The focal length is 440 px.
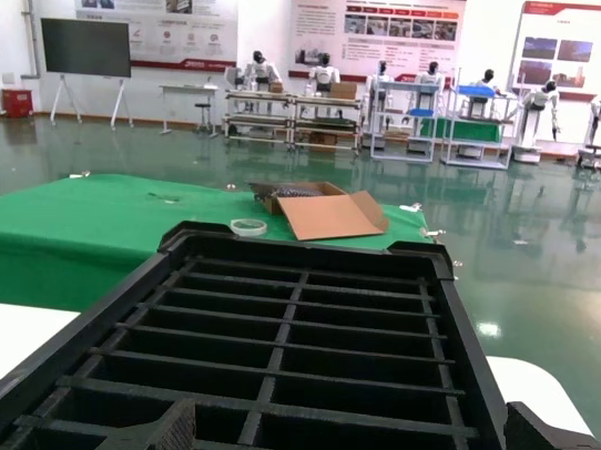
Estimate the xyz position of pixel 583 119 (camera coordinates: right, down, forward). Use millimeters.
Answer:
(4392, -1644, 6455)

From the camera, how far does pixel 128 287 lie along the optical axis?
42.6cm

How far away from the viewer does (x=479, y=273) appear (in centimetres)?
292.3

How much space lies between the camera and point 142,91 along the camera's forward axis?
23.966 ft

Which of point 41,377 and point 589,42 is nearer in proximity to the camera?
point 41,377

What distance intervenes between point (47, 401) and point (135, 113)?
7.771 meters

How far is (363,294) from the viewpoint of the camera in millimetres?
482

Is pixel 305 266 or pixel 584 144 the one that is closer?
pixel 305 266

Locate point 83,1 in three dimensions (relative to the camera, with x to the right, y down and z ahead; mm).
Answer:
(-3421, -3534, 6994)

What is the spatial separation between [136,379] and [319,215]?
2.711 ft

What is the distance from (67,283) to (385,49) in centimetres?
690.4

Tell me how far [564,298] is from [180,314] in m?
2.873

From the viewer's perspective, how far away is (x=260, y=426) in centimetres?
29.6

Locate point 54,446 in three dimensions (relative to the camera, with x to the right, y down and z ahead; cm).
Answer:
(-15.7, 14.2, 28.4)

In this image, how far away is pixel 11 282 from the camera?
99.2 centimetres

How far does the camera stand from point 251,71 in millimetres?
6937

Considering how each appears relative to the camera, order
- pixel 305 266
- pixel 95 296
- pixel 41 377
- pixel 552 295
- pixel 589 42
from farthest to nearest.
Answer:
1. pixel 589 42
2. pixel 552 295
3. pixel 95 296
4. pixel 305 266
5. pixel 41 377

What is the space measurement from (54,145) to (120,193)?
518.9cm

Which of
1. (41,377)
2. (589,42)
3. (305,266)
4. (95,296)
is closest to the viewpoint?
(41,377)

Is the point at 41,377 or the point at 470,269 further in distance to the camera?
the point at 470,269

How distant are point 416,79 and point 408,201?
3.394 m

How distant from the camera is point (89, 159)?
520.1 centimetres

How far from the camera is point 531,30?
632.6 centimetres
